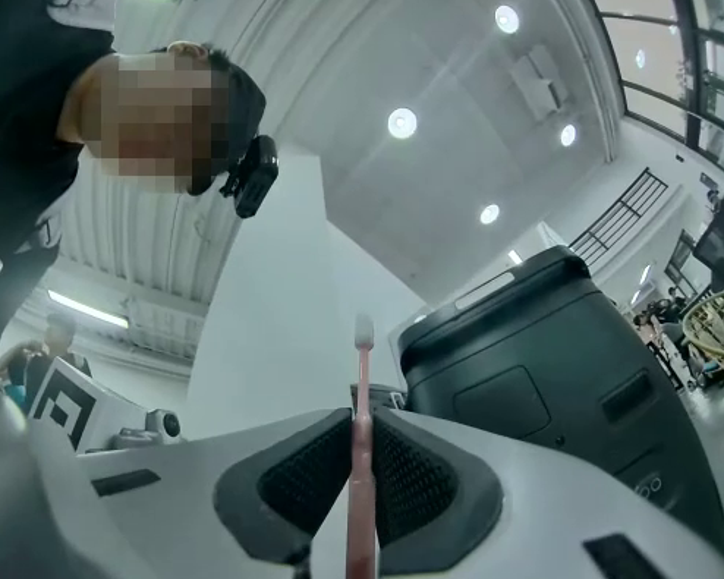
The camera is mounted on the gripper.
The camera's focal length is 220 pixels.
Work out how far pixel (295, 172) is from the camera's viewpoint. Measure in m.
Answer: 0.878
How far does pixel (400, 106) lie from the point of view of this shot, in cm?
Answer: 302.7
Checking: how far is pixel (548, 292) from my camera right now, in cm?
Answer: 37.8
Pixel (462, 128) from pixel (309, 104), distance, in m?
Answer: 3.690
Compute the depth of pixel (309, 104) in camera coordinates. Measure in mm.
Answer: 1107
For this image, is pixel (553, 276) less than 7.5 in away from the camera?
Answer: no
